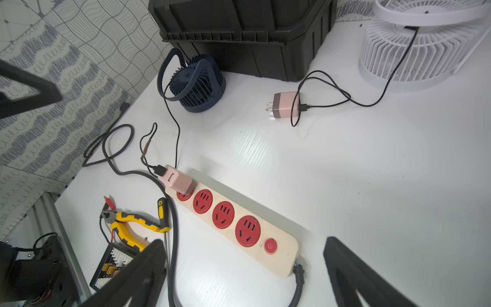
1. Find the displacement vector from the gripper fingertips to the power strip, in mm, with components along the camera axes, x right, y up, z backward.
[39, -65, -125]
2. I'm trying to figure out where the white desk fan is compared to the tips of the gripper fingers. Can you give me x, y, z in mm? The axes follow the camera: x right, y up, z backward.
[264, 176, -130]
3. Determine where the pink plug adapter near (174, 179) lies with respect to the gripper's fingertips, reporting x, y, z in mm with camera axes x right, y up, z backward.
[-106, 9, -171]
